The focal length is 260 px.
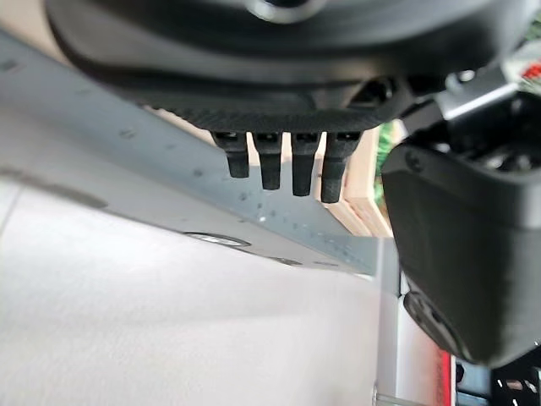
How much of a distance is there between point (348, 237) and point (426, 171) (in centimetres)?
76.5

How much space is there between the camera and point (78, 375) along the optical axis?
0.549m

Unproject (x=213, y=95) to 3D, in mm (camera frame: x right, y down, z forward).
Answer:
(-17, -27, 60)

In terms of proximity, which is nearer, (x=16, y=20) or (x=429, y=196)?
(x=429, y=196)

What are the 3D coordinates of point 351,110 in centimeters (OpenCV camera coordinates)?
(1.6, -2.4, 6.3)

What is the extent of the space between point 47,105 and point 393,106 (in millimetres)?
254

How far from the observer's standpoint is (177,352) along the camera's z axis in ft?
2.501

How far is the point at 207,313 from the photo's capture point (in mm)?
860

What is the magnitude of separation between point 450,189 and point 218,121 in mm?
63

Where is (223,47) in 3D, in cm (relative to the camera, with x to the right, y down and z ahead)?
(-1.2, -3.1, 4.9)

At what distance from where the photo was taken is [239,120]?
0.235 ft

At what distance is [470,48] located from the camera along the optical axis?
0.046 meters

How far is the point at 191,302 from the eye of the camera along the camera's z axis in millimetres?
809

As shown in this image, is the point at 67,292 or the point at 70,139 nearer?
the point at 70,139

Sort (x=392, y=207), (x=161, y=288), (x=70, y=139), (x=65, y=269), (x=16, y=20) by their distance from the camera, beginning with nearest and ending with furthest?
(x=392, y=207) < (x=16, y=20) < (x=70, y=139) < (x=65, y=269) < (x=161, y=288)

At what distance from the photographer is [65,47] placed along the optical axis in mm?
52

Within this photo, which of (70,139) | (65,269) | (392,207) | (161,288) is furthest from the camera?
(161,288)

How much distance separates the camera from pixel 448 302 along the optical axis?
0.243 ft

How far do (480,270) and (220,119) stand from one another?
0.078 meters

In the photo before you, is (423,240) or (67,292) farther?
(67,292)

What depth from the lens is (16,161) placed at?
28.3 centimetres

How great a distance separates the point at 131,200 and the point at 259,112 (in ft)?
1.355
